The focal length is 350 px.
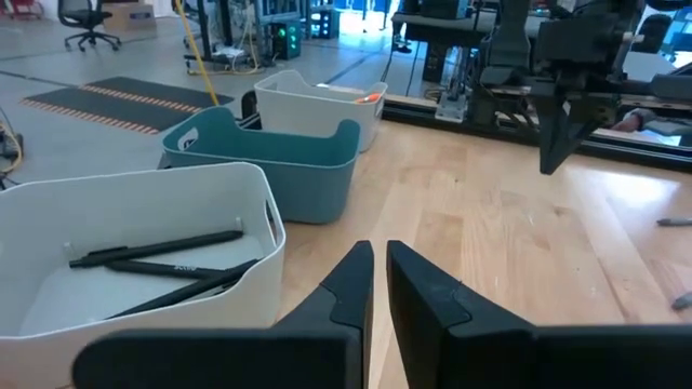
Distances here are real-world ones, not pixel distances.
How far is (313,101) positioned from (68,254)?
0.335m

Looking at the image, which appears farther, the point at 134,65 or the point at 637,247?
the point at 134,65

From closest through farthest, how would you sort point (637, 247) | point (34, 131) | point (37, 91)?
point (637, 247)
point (34, 131)
point (37, 91)

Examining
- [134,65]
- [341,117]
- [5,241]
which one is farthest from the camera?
[134,65]

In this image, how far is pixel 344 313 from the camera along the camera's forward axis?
63mm

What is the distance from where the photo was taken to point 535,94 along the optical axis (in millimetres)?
337

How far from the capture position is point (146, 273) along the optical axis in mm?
293

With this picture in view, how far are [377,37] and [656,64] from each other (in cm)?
500.7

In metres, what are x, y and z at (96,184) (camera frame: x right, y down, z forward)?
(-0.205, -0.011, 0.282)

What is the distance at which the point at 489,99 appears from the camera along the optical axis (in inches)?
24.24

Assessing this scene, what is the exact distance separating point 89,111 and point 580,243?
3448 mm

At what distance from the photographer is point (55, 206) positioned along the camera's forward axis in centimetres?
27.8

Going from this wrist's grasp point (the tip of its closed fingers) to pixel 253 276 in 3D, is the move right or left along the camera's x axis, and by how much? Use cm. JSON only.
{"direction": "left", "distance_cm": 7.0}

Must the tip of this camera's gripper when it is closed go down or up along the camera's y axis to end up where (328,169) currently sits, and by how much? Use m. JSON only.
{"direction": "up", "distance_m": 0.046}

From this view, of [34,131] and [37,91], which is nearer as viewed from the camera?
[34,131]

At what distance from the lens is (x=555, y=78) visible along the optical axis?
1.063 feet

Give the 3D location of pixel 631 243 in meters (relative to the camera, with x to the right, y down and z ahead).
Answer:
(0.316, 0.051, 0.386)

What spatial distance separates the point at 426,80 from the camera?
3672 mm

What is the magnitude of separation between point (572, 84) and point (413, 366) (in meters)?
0.332

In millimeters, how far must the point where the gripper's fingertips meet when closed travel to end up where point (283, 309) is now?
196

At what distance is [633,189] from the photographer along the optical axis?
49.4cm

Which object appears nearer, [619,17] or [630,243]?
[619,17]

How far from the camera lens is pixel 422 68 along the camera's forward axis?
3951mm

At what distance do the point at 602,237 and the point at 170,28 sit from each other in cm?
658.3

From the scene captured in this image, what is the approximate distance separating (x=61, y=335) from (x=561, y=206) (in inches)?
19.72

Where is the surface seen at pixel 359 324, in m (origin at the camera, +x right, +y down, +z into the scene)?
(0.002, 0.022, 0.061)

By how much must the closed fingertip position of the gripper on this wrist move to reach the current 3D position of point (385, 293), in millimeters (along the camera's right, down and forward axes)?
(22, 63, 194)
